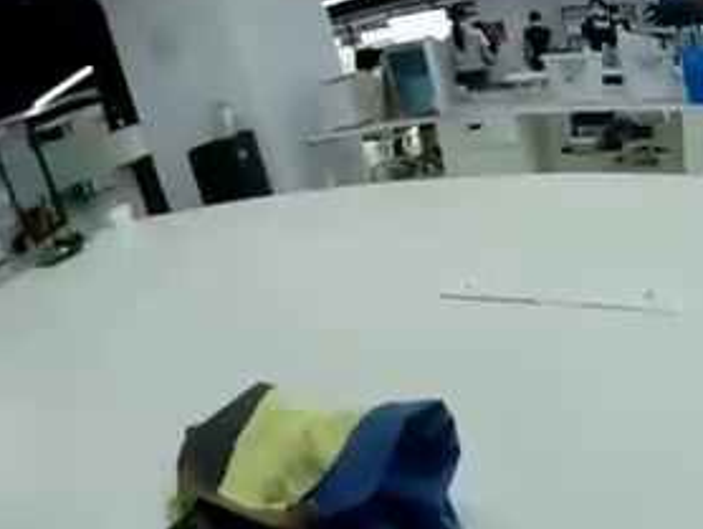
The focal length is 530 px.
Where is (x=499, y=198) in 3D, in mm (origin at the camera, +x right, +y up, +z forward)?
(287, 135, 1018)

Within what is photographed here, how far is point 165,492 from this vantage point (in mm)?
425

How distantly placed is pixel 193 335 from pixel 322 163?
2763 mm

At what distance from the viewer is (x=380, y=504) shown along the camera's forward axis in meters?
0.28

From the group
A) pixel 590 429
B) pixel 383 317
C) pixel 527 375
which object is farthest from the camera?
pixel 383 317

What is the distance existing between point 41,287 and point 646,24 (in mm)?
6445

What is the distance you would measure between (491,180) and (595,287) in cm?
59.2

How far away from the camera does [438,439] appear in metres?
0.32

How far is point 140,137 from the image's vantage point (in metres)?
3.85

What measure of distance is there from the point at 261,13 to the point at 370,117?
0.99 m

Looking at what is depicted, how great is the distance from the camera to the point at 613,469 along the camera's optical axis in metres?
0.34

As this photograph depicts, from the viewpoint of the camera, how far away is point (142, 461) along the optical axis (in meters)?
0.47

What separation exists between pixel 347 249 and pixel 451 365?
44.0 centimetres

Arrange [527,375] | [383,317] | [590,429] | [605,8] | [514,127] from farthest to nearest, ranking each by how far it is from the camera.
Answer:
1. [605,8]
2. [514,127]
3. [383,317]
4. [527,375]
5. [590,429]

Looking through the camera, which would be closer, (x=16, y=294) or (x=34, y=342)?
(x=34, y=342)

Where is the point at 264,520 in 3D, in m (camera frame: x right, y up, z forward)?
(-0.053, -0.155, 0.298)

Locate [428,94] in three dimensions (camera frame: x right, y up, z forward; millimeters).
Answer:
(380, 840, 2527)

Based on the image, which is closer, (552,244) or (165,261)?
(552,244)

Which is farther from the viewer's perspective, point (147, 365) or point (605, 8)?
point (605, 8)

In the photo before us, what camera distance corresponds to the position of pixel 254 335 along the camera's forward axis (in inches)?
27.26

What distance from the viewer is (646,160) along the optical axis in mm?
3813

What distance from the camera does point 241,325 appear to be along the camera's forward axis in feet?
2.40

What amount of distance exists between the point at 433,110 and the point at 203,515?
245.6 centimetres
